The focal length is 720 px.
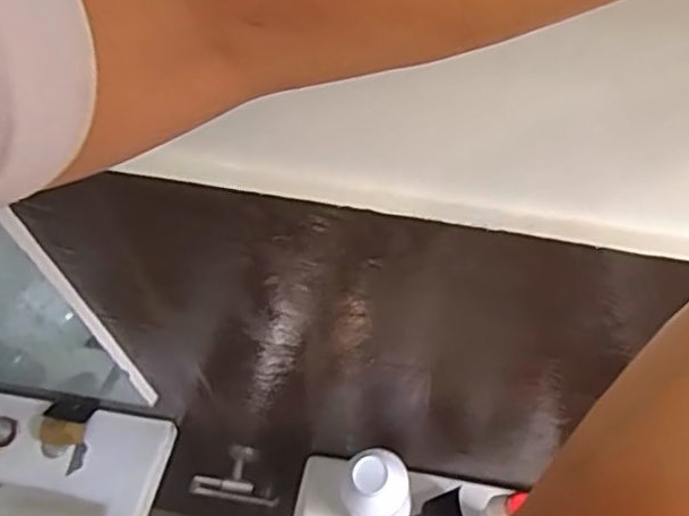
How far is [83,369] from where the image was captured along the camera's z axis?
3.910 feet

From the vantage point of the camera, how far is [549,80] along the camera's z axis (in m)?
0.44

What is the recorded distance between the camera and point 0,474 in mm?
1119

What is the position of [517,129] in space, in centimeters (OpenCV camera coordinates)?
(11.9, -8.9, 48.0)

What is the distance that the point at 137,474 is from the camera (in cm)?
112.1

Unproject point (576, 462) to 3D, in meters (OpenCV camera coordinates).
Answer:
(0.086, 0.076, 0.260)

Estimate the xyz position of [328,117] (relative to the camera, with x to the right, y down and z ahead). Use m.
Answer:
(-0.010, -0.103, 0.526)

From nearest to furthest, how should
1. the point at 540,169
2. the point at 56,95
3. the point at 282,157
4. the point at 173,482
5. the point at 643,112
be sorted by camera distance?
the point at 56,95
the point at 643,112
the point at 540,169
the point at 282,157
the point at 173,482

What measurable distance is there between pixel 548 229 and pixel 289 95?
0.22 meters

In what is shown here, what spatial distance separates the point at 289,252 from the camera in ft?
3.08

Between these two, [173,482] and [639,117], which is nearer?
[639,117]

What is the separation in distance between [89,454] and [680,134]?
0.97 m

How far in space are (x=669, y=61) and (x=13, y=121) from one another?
0.36 meters

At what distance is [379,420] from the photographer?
1079mm

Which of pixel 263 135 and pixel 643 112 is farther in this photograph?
pixel 263 135

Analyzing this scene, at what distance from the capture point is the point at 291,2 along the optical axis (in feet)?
0.64

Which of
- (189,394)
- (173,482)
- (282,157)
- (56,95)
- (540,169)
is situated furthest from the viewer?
(173,482)

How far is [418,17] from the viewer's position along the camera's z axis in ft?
0.66

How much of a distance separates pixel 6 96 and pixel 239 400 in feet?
3.31

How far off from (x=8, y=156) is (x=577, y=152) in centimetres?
38.7

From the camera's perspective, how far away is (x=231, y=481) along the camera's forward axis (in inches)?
47.25

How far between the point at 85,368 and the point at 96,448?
13.0cm

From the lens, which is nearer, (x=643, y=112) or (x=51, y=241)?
(x=643, y=112)
